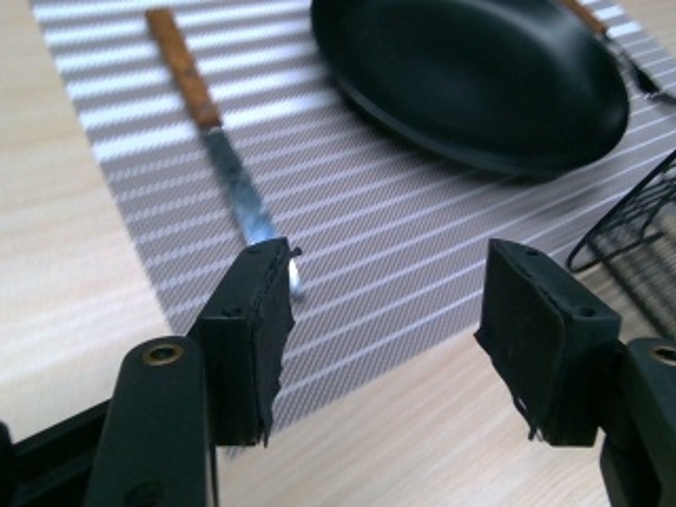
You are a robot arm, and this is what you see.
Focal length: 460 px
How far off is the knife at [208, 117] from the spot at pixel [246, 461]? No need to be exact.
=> 17 centimetres
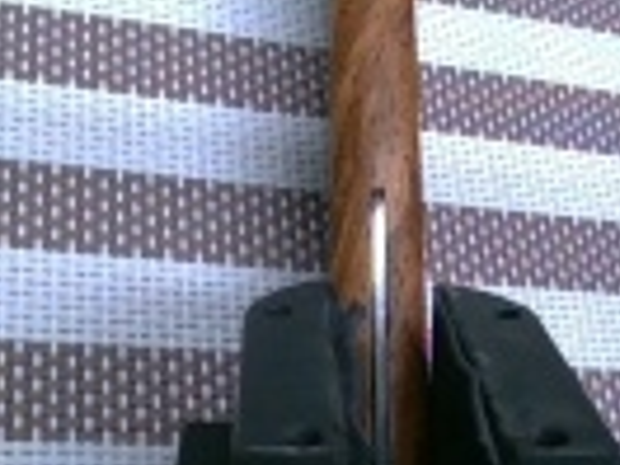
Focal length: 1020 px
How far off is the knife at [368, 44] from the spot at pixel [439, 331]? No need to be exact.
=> 3 centimetres
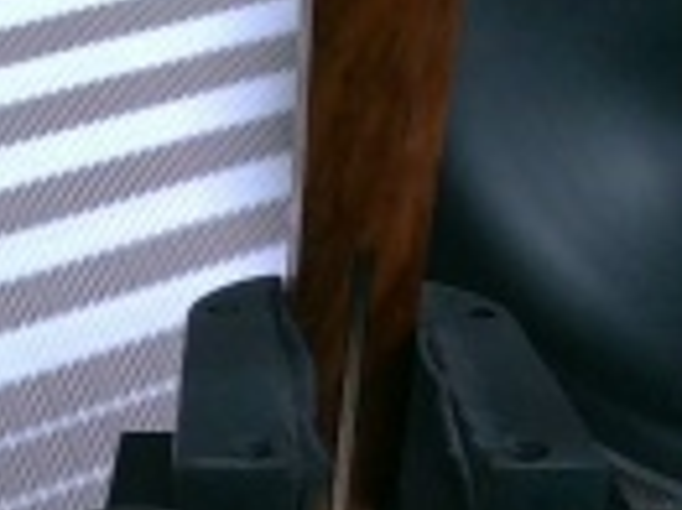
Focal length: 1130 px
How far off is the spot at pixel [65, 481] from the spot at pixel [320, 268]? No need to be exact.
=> 14 centimetres
